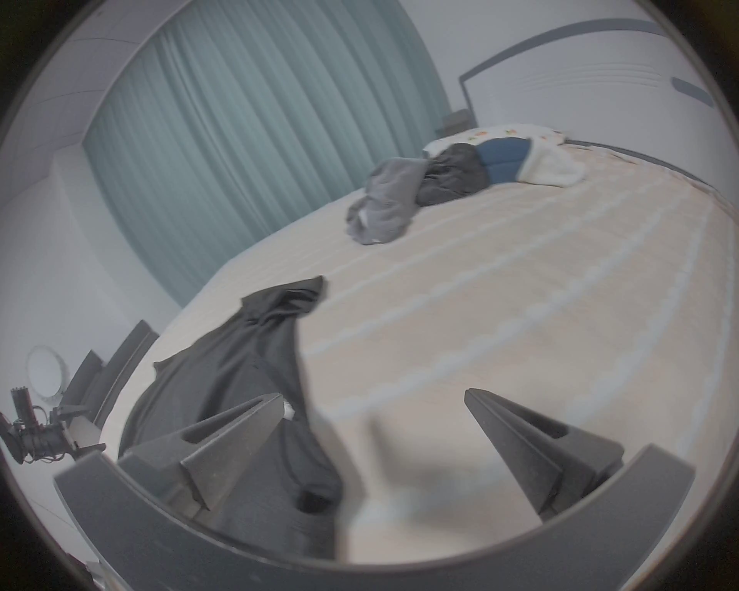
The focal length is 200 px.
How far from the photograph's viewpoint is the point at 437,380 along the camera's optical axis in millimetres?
132

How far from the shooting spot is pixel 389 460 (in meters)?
0.103

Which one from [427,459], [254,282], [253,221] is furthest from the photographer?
[253,221]

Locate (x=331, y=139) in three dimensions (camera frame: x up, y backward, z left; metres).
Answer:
(1.087, -1.158, 0.259)

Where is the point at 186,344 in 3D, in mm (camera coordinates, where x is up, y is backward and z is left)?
(-127, -403, 478)

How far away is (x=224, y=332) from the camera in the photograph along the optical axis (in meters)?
0.322

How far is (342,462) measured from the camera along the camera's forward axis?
4.37 inches

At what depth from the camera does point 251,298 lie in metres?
0.295

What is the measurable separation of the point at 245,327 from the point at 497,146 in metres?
0.610

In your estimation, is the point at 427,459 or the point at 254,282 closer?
the point at 427,459

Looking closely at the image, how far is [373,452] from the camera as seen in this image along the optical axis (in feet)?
0.362

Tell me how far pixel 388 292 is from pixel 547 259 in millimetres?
178

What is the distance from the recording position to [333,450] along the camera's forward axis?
120 millimetres

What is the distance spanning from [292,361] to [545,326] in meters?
0.238

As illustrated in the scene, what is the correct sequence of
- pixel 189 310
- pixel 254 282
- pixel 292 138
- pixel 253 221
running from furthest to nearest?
pixel 253 221, pixel 292 138, pixel 189 310, pixel 254 282

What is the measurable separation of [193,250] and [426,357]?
7.325ft

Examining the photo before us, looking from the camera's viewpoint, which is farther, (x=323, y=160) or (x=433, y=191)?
(x=323, y=160)

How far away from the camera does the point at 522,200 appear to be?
10.69 inches

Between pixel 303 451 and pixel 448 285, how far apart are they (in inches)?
7.81

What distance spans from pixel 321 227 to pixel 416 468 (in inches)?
26.31

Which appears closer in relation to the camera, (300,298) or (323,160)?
(300,298)

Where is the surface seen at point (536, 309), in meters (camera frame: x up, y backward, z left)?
(-0.011, -0.133, -0.136)

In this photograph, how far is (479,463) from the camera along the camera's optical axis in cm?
8.2
